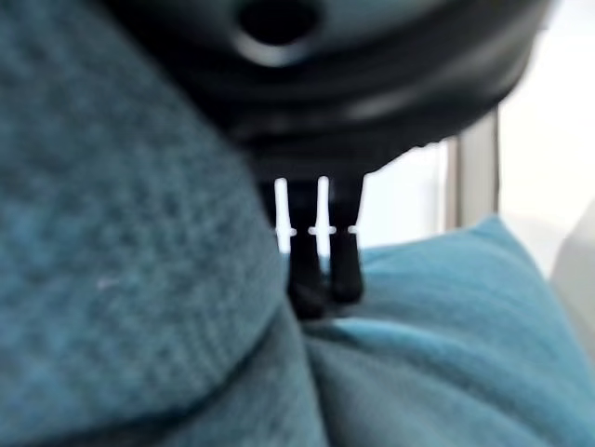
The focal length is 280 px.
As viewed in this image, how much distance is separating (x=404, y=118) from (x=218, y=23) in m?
0.040

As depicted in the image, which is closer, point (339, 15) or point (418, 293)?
point (339, 15)

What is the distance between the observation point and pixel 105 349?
41 mm

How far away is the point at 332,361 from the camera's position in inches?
3.20

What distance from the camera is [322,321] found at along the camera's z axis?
4.20 inches

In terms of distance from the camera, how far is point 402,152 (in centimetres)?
7.1

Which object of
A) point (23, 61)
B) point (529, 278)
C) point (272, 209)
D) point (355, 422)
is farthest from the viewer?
point (529, 278)

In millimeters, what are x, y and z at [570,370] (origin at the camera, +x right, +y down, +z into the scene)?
(108, 54, 109)

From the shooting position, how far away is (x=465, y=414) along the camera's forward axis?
0.086 metres

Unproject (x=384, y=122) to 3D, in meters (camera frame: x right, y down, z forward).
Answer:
(0.019, -0.024, 0.062)

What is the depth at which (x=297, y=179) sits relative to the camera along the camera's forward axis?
82mm

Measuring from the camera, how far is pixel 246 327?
0.061 metres

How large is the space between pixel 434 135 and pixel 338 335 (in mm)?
71

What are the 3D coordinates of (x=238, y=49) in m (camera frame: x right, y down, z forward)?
(-0.010, -0.030, 0.046)

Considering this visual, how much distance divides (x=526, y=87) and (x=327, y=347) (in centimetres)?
48.9

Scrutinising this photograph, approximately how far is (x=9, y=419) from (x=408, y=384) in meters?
0.092

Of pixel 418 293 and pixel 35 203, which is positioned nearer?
pixel 35 203

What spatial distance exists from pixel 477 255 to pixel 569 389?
63 mm

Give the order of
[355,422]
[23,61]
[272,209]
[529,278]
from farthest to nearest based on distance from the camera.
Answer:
[529,278], [272,209], [355,422], [23,61]

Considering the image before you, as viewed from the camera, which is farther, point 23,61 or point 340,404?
point 340,404

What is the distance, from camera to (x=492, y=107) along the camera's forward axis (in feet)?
0.207

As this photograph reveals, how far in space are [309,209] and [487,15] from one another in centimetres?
7.8

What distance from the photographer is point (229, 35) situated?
0.143ft
